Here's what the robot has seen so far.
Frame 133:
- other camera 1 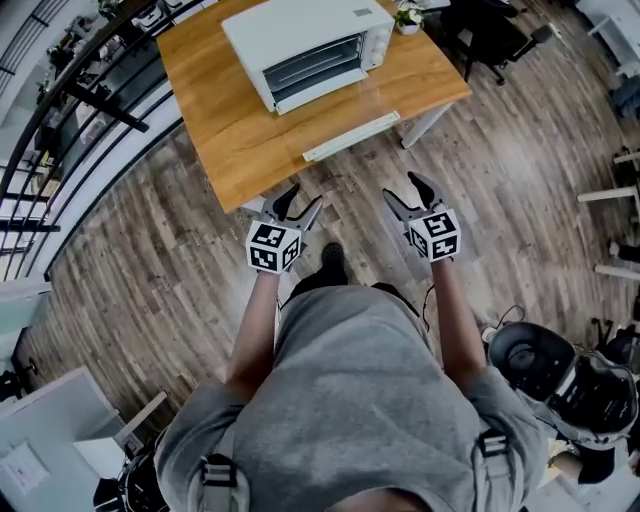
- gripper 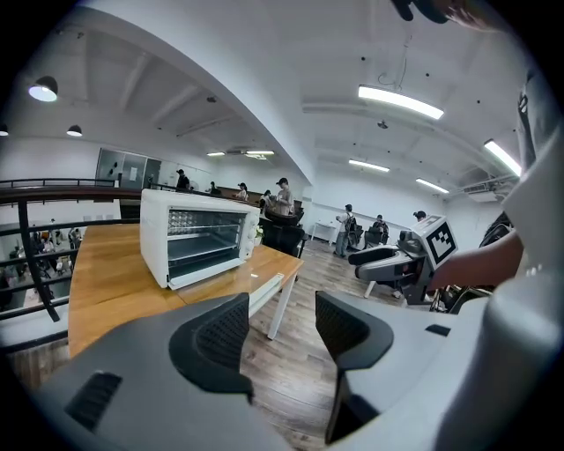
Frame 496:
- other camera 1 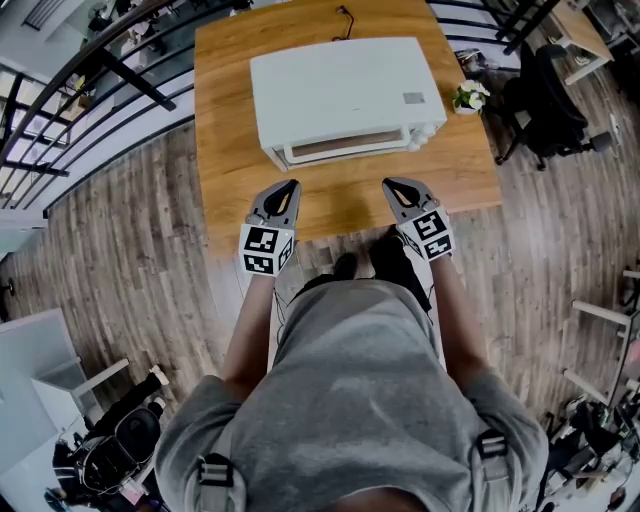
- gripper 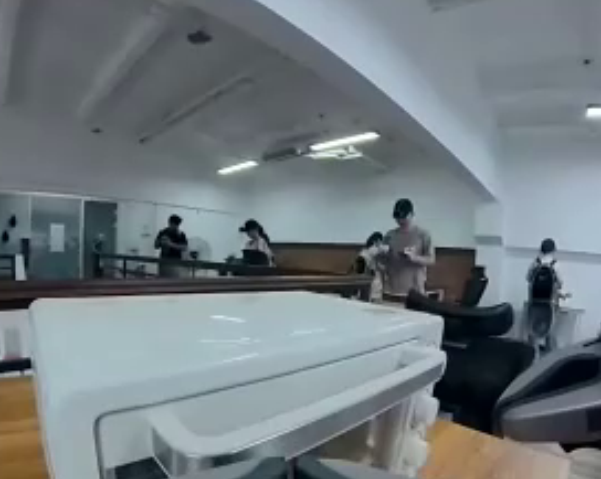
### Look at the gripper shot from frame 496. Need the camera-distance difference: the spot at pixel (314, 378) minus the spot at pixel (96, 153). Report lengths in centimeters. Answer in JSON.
{"value_cm": -489}

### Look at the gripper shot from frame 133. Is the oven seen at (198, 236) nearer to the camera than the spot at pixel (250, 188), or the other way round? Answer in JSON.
{"value": "oven seen at (198, 236)"}

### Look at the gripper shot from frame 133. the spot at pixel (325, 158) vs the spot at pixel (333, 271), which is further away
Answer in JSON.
{"value": "spot at pixel (325, 158)"}

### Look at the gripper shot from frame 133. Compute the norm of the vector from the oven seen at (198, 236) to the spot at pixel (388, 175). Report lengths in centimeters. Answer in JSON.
{"value_cm": 601}

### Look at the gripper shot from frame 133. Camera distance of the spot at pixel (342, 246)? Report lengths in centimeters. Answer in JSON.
{"value_cm": 376}

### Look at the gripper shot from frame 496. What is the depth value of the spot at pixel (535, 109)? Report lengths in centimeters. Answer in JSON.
{"value_cm": 411}

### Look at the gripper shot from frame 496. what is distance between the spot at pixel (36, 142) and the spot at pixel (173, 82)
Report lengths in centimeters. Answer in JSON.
{"value_cm": 244}

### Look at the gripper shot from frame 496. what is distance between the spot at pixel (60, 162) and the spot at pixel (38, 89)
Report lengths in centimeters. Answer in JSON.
{"value_cm": 120}

